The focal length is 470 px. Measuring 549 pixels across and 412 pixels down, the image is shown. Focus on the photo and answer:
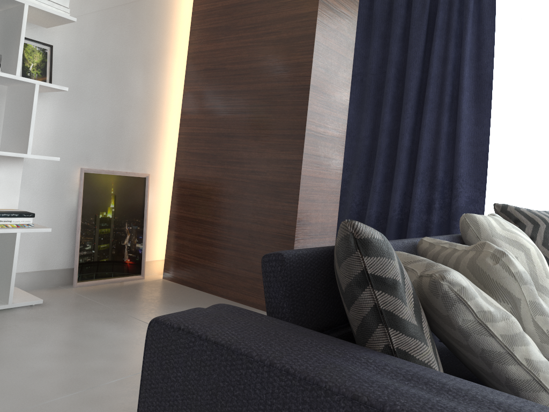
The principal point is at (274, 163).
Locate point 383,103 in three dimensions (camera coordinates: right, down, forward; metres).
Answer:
(0.94, -0.52, 4.09)

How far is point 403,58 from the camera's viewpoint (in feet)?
13.4

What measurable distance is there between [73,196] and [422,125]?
2.66 meters

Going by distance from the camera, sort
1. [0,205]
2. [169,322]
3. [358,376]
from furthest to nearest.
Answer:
[0,205] > [169,322] > [358,376]

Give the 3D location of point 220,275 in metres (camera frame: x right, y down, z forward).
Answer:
(-0.33, 0.68, 2.90)

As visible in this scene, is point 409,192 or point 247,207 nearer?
point 247,207

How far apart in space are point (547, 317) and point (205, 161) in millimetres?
2288

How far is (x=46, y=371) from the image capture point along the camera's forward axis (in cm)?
164

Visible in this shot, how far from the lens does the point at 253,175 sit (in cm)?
281

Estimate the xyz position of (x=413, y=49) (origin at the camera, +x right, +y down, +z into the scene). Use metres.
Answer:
(1.16, -0.96, 3.96)

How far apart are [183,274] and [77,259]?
0.66 meters

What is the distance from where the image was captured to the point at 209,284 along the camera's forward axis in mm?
2949

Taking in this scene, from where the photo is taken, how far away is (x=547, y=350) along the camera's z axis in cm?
107

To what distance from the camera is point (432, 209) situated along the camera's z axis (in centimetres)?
378

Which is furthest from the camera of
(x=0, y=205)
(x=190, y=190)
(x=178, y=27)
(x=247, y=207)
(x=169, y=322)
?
(x=178, y=27)

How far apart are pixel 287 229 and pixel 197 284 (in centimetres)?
79

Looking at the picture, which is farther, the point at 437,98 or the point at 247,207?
the point at 437,98

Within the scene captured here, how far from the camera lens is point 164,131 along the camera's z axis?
3305 mm

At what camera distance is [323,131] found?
9.07 feet

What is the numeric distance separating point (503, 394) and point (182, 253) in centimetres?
270

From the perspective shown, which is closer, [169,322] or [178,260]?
[169,322]

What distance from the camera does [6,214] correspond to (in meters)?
2.25

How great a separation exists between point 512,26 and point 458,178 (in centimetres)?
125
